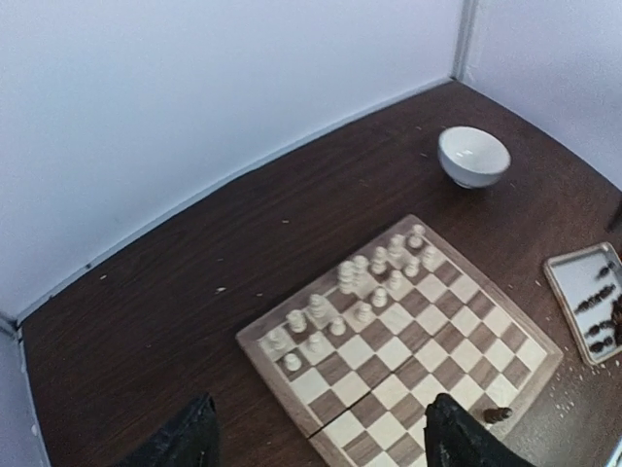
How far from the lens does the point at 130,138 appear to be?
406 mm

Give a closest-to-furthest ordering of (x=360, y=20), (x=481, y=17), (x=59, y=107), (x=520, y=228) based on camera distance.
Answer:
1. (x=59, y=107)
2. (x=520, y=228)
3. (x=360, y=20)
4. (x=481, y=17)

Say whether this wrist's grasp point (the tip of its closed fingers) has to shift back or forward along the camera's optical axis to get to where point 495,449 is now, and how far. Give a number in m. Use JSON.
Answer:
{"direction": "back", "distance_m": 0.035}

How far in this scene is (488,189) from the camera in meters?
0.506

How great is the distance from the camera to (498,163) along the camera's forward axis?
47.2 centimetres

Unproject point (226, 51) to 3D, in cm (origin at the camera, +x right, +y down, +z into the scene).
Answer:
(-13.6, -28.1, 41.1)

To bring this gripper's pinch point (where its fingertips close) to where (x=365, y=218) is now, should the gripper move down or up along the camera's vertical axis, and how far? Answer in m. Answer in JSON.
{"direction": "up", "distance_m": 0.089}

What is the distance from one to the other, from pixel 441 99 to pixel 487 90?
201mm

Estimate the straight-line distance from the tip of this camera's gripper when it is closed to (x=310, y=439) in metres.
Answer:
0.244

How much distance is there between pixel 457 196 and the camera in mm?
500

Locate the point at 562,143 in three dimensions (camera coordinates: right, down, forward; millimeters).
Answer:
(599, -246, 633)

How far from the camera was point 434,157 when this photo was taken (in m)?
0.556

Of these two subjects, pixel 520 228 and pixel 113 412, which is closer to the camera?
pixel 113 412

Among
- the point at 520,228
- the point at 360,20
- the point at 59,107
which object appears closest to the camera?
the point at 59,107

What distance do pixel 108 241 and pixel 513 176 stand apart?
2.393 feet

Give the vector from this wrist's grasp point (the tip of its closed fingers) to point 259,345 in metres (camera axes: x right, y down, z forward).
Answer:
(-0.068, 0.062, 0.259)

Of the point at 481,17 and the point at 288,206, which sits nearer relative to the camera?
the point at 288,206

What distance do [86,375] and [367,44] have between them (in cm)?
73.4

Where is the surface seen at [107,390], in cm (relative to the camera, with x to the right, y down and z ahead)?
(-28.1, 19.5, 34.1)

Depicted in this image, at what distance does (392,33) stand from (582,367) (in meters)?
0.674

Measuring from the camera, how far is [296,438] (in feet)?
1.023

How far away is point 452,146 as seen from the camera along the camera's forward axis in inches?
19.65

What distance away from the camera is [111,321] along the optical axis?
400mm

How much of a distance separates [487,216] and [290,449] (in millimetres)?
431

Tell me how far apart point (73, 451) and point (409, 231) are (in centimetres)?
55.4

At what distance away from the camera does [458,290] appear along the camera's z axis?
375mm

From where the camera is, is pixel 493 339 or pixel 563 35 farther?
pixel 563 35
